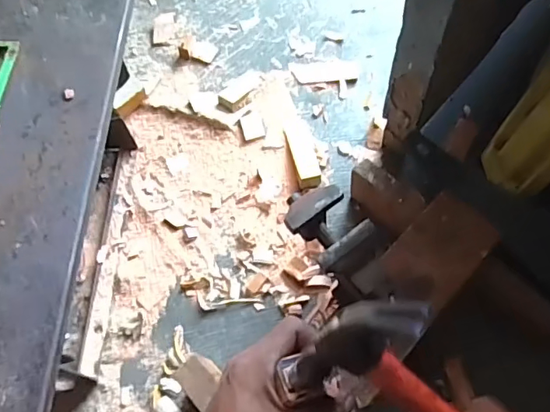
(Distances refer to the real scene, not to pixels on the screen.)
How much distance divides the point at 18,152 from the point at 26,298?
131 mm

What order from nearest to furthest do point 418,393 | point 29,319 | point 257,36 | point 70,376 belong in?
point 418,393 < point 29,319 < point 70,376 < point 257,36

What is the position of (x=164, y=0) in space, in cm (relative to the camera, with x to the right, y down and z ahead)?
(-18.3, -34.3, 82.4)

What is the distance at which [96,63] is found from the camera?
1.598ft

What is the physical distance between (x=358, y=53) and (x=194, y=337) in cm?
47.4

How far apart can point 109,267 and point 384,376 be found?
442mm

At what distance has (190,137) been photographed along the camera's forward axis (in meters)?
0.720

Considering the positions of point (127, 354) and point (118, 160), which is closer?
point (127, 354)

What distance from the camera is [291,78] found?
2.451 feet

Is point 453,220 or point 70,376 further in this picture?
point 70,376

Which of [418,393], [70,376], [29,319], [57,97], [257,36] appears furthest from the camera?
[257,36]

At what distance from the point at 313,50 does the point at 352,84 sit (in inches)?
3.47

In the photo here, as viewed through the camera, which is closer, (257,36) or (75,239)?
(75,239)

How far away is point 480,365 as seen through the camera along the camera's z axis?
1.878 feet

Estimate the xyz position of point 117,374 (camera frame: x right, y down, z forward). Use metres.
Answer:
(-0.178, 0.191, 0.604)

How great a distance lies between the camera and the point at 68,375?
593 millimetres

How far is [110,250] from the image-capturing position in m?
0.656

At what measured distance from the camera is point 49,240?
1.362ft

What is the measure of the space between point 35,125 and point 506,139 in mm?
535

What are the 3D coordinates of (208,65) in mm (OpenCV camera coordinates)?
(-101, -217, 765)

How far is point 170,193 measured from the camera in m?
0.688

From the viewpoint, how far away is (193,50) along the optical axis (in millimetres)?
767

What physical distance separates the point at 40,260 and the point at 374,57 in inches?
21.75
